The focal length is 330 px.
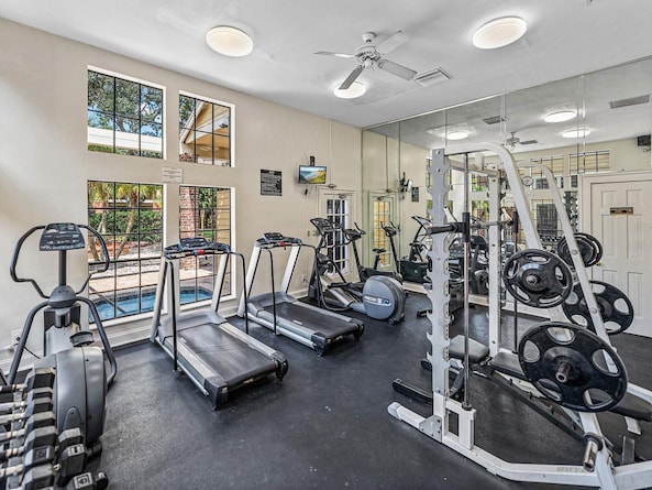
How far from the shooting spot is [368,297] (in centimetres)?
503

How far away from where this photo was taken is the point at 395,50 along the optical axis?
13.0 feet

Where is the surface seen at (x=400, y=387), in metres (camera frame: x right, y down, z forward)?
(0.67, 1.28, 2.99)

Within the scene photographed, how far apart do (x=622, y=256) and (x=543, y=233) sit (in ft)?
3.02

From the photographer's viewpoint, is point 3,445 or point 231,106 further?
point 231,106

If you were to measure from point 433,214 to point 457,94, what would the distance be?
396 centimetres

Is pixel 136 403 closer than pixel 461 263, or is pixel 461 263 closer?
pixel 136 403

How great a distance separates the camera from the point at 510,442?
2.39m

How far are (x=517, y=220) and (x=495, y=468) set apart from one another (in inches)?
91.7

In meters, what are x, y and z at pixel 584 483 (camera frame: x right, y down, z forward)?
(1.44, 1.33, 1.88)

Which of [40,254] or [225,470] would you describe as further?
[40,254]

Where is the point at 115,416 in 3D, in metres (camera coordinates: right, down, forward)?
(-1.70, 1.39, 2.64)

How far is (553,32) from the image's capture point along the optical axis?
3613 millimetres

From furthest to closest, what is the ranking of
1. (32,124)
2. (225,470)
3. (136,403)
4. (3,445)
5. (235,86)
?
(235,86)
(32,124)
(136,403)
(225,470)
(3,445)

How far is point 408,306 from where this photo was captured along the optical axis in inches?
226

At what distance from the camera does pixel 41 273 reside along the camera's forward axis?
11.5 ft

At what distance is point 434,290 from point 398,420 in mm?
1102

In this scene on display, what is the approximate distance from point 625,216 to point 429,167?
3748 millimetres

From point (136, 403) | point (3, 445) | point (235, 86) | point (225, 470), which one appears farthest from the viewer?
point (235, 86)

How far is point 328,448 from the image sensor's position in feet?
7.57

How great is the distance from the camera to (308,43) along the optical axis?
3.80 meters

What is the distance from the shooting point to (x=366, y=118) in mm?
6754

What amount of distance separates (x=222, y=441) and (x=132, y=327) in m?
2.52
